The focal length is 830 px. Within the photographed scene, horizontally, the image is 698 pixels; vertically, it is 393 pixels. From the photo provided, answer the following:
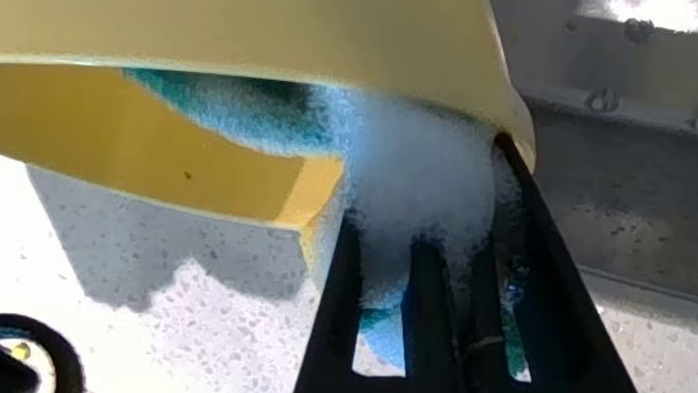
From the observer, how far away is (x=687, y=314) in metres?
0.244

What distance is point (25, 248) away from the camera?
1.224 feet

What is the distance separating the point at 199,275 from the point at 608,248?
154 millimetres

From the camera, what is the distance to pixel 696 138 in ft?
1.351

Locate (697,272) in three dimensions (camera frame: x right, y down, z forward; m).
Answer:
(0.114, 0.025, 0.269)

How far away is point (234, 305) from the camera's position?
1.057 feet

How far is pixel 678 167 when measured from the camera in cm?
36.7

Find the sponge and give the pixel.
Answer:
(227, 107)

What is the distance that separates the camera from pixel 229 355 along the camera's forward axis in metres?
0.330

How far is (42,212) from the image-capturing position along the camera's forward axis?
36.3 cm

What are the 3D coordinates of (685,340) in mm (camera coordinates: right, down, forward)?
(99, 42, 243)

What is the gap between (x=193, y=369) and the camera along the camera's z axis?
1.118 ft
